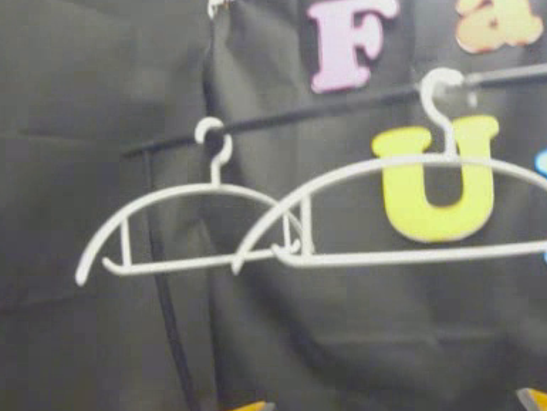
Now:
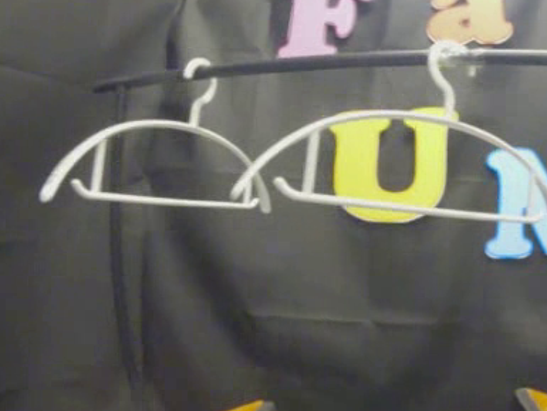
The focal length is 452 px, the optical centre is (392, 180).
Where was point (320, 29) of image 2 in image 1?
[349, 52]
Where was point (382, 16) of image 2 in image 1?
[409, 29]
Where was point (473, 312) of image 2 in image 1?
[537, 319]
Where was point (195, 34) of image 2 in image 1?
[228, 74]
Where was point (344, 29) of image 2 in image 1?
[373, 48]
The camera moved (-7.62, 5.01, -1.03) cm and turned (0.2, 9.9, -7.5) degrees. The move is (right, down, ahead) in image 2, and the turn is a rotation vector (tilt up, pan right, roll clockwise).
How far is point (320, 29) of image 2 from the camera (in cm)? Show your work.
In image 1: (349, 52)
Lens distortion: too large to triangulate
Depth by eye ≈ 129.3 cm
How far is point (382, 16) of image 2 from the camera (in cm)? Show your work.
In image 1: (409, 29)
Lens distortion: too large to triangulate
Depth by eye ≈ 127.4 cm
